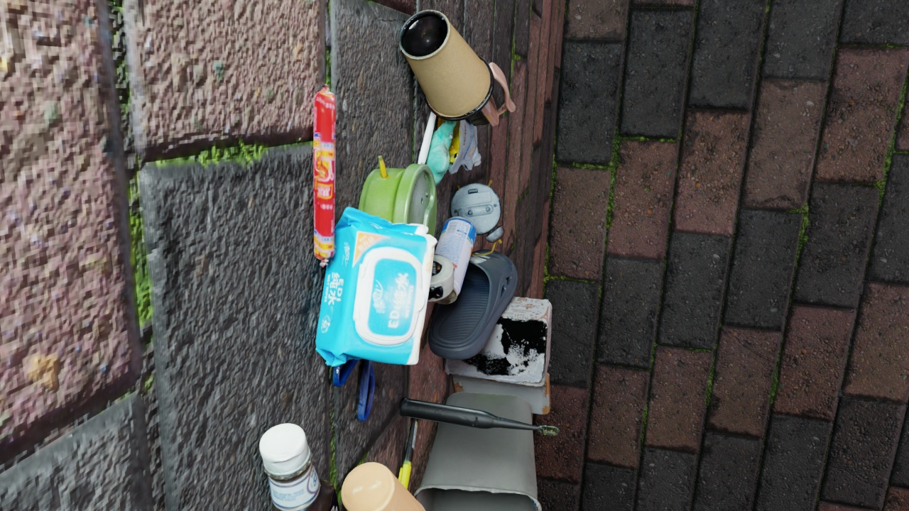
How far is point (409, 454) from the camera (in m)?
0.91
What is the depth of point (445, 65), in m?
0.73
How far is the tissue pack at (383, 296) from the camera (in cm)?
59.4
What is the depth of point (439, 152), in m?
0.85
